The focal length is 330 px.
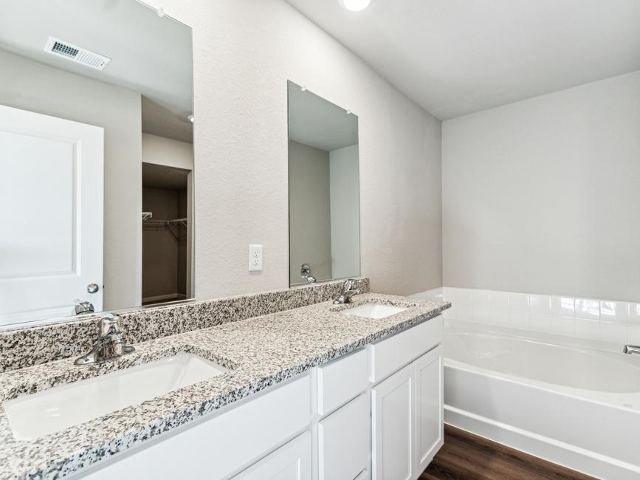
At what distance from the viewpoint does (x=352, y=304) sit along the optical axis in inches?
70.1

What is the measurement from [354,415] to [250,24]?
1.69m

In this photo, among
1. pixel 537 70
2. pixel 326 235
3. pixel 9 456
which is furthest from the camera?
pixel 537 70

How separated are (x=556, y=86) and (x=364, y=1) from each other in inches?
74.0

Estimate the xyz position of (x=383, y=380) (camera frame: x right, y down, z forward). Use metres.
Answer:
(0.25, 0.55, 1.29)

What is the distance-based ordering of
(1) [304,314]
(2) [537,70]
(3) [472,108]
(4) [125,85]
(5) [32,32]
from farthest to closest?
(3) [472,108]
(2) [537,70]
(1) [304,314]
(4) [125,85]
(5) [32,32]

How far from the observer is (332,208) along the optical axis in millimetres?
2011

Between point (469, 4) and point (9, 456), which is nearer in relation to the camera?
point (9, 456)

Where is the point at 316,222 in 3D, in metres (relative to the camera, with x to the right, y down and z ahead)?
(-0.02, -0.10, 1.91)

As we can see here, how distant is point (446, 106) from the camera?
9.66 ft

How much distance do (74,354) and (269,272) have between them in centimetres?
80

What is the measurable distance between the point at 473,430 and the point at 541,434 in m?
0.37

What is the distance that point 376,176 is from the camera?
2.34 m

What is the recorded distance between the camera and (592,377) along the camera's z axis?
2205 mm

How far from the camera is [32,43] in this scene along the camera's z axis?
0.93m

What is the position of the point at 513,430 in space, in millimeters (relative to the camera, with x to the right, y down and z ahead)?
(1131, 1112, 1929)

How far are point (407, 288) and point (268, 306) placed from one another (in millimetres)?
1514

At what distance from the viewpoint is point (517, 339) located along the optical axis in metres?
2.56

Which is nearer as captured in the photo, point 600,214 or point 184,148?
point 184,148

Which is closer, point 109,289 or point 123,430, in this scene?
point 123,430

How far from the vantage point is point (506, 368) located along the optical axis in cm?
253

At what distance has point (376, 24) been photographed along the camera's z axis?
1863 millimetres

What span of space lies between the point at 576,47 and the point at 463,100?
2.77ft
